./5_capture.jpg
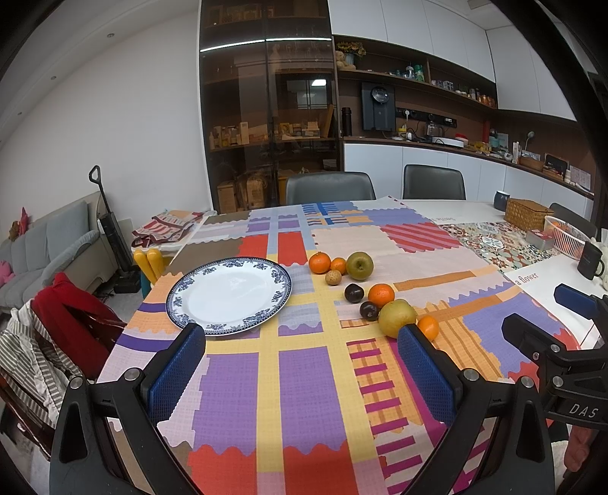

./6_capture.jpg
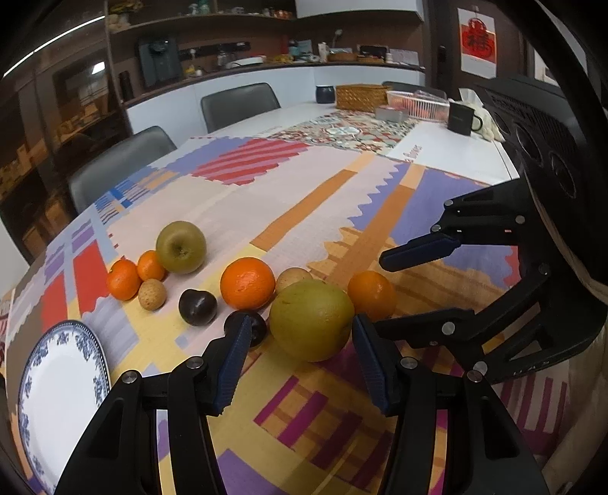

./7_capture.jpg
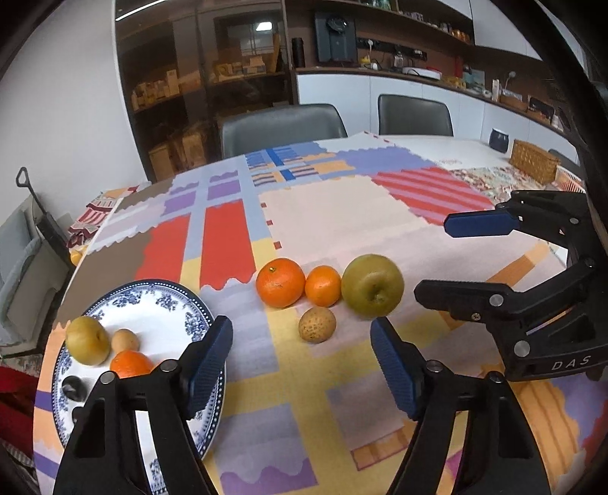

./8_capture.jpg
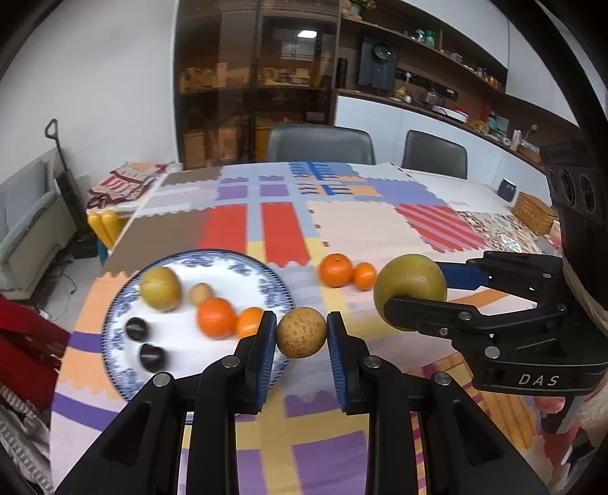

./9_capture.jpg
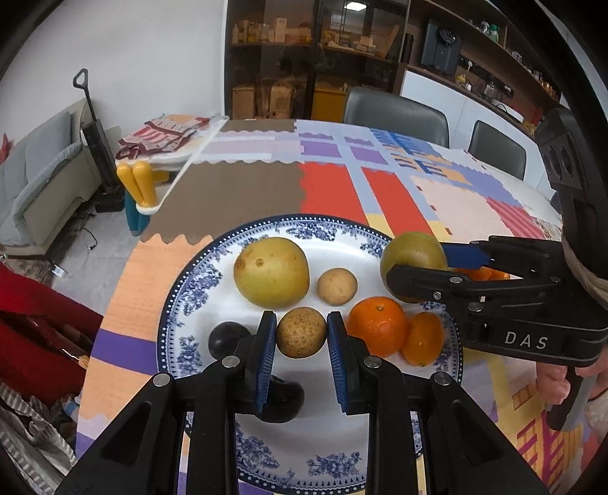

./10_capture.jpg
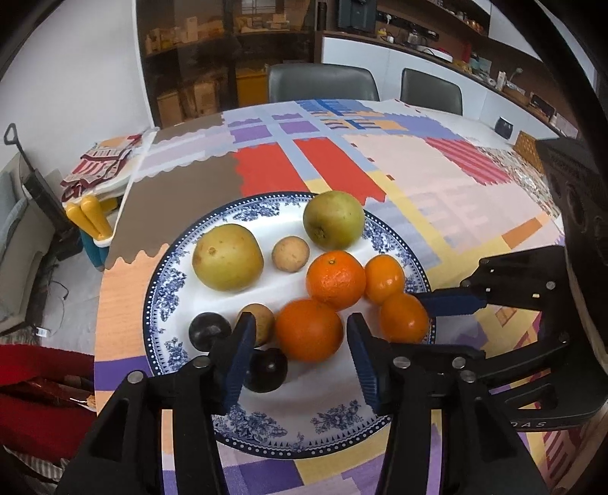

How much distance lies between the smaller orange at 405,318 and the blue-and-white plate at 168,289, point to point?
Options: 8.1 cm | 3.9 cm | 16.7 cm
16.7 cm

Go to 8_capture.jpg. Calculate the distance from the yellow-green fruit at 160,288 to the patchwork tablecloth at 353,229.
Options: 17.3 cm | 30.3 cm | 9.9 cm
30.3 cm

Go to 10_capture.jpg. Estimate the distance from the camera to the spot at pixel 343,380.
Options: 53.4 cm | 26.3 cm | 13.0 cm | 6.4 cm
13.0 cm

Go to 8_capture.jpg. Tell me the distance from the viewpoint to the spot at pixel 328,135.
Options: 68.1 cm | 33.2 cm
68.1 cm

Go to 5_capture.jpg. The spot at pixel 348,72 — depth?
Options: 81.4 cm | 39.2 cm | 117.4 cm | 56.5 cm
117.4 cm

